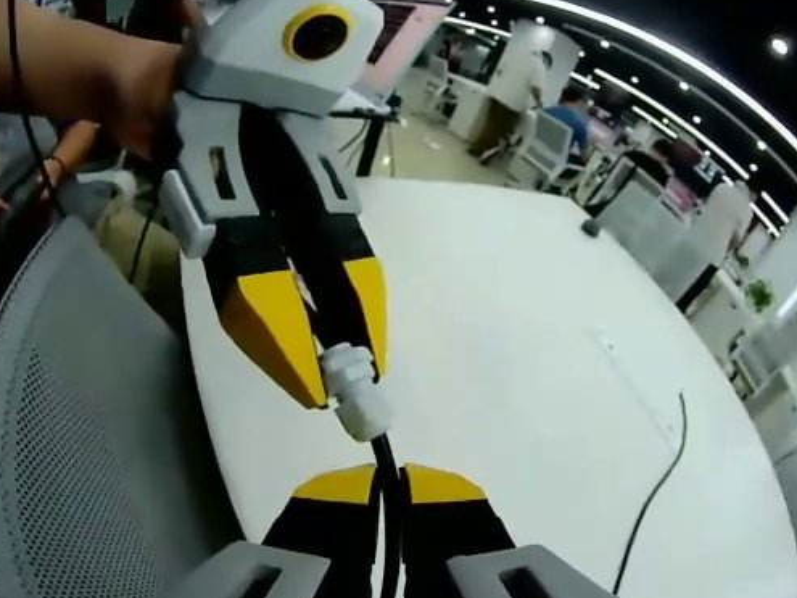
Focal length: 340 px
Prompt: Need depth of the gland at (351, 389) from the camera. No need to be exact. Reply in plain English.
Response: The gland at (351, 389) appears at a camera distance of 11 cm.

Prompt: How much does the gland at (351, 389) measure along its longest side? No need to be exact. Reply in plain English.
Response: The physical length of the gland at (351, 389) comes to roughly 3 cm.

